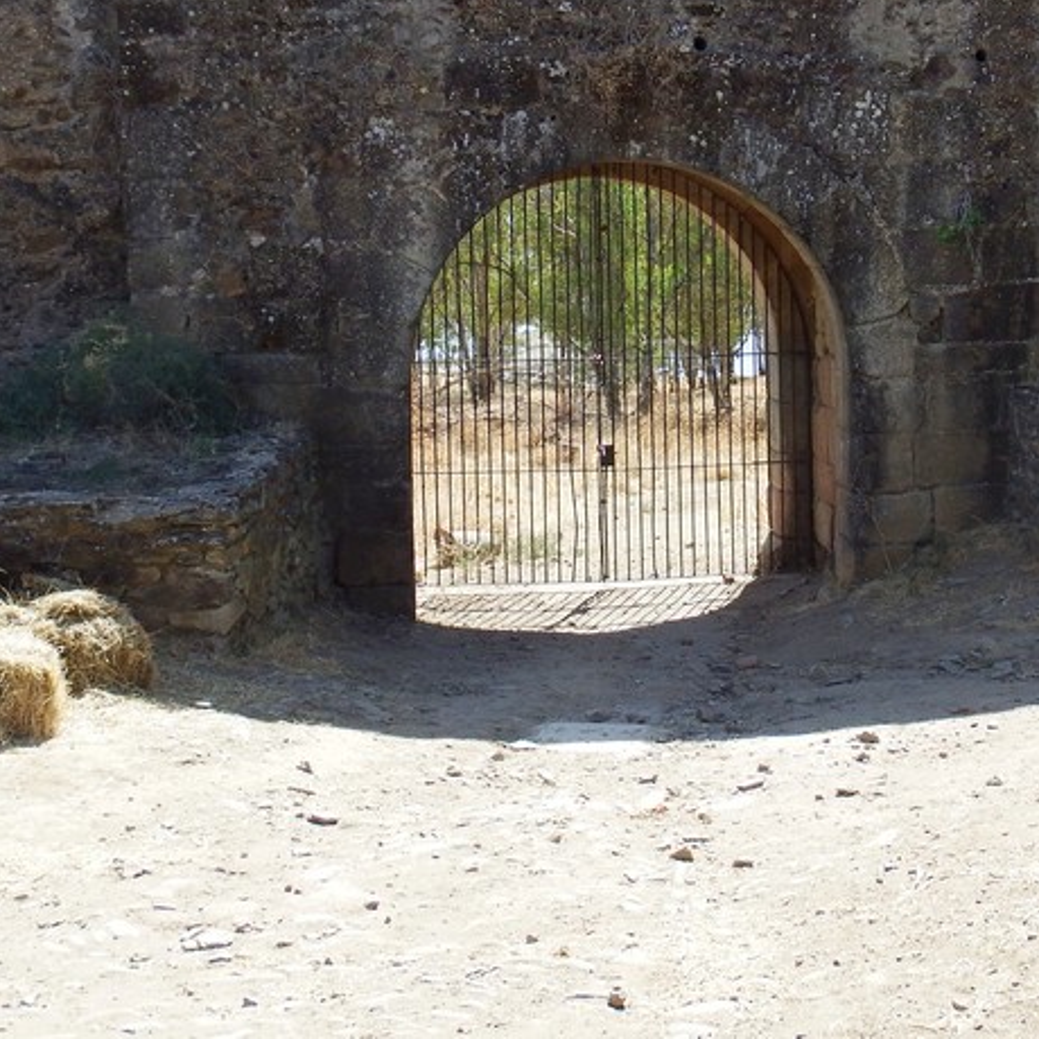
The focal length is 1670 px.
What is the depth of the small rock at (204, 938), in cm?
389.2
